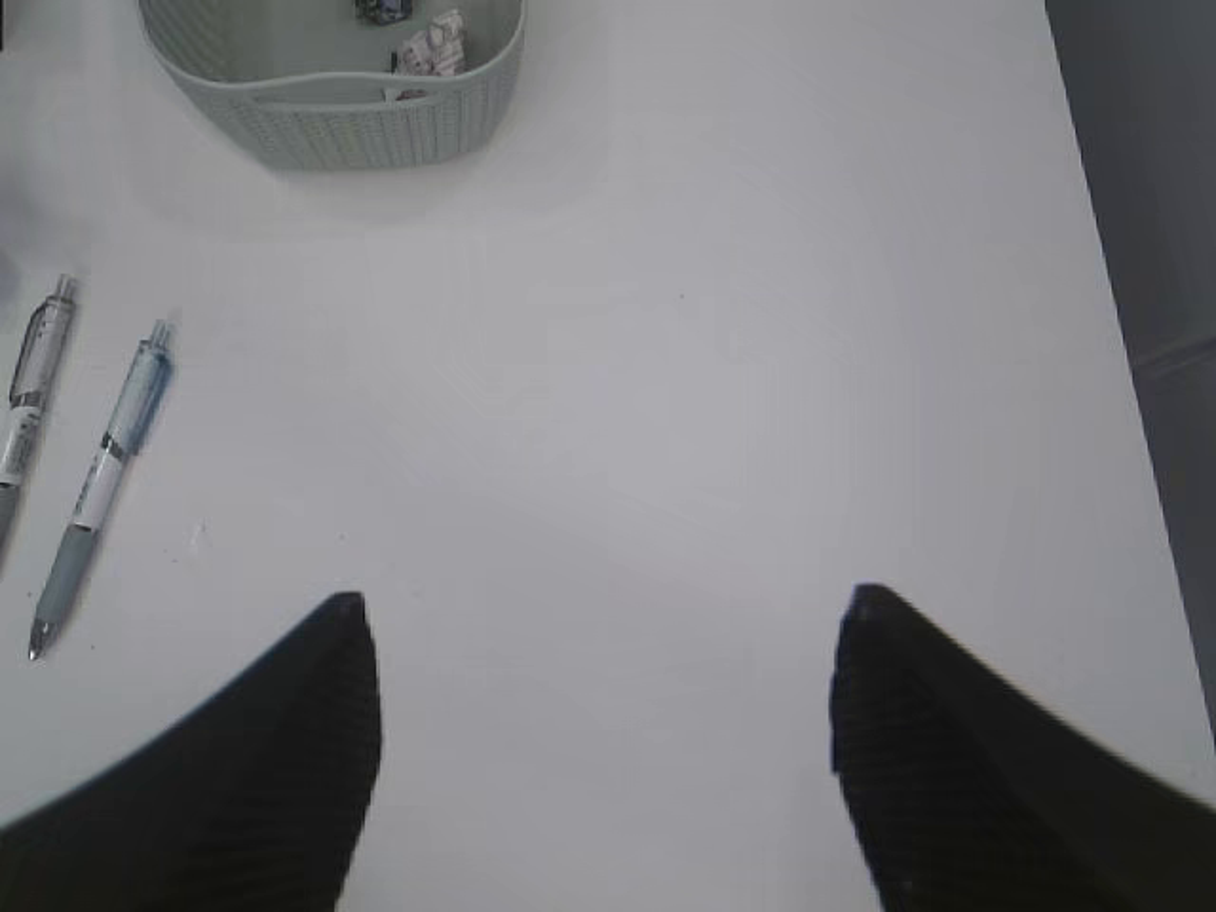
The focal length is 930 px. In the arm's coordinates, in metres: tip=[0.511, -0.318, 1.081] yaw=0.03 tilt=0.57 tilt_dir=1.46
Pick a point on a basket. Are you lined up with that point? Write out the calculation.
Basket: pixel (293, 90)
Spot straight below the gripper: (531, 566)
Error right in the image ≈ -0.093 m
Error up in the image ≈ 0.183 m
Image right, in the arm's axes = (cos(yaw), sin(yaw)) = (cos(0.03), sin(0.03)) = (1.000, 0.030)
Image up, in the arm's axes = (-sin(yaw), cos(yaw)) = (-0.030, 1.000)
Move = error right · image right + error up · image up = -0.093 · (1.000, 0.030) + 0.183 · (-0.030, 1.000) = (-0.098, 0.180) m
Target = tip + move = (0.511, -0.318) + (-0.098, 0.180) = (0.413, -0.138) m
Distance to move = √((-0.098)² + 0.180²) = 0.205 m
Lined up (within 0.02 m)? 0.205 ≥ 0.02, so no
